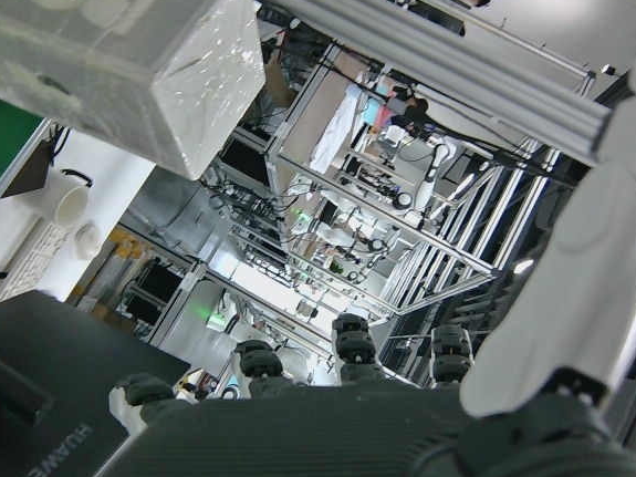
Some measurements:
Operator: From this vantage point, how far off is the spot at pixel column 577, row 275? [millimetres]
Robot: Somewhere near 90 millimetres.
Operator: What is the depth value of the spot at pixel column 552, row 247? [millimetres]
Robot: Looks like 97 millimetres.
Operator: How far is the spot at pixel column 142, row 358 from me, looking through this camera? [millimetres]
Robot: 771 millimetres from the camera.
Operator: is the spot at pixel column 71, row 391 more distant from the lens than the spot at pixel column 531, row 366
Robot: yes
